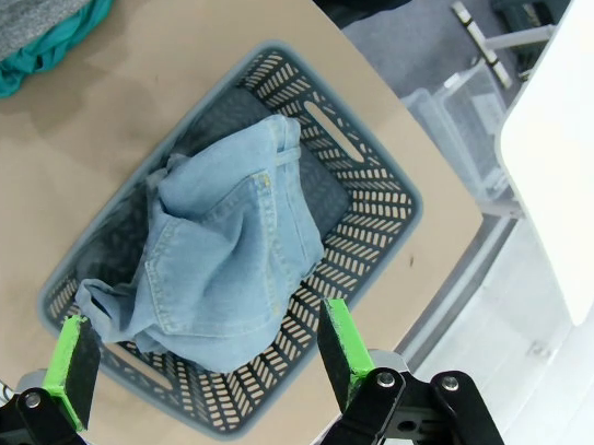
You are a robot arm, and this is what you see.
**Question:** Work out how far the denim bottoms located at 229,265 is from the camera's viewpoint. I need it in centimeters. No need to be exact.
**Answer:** ~31 cm

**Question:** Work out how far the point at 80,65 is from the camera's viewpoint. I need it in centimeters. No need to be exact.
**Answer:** ~35 cm

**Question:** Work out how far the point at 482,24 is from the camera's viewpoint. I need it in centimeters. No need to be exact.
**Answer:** ~159 cm

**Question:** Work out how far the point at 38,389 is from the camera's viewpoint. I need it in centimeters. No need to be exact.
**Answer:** ~8 cm

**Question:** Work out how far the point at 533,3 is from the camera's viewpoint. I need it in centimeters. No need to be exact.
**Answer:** ~153 cm

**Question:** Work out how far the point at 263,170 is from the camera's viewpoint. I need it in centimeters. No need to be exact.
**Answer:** ~31 cm

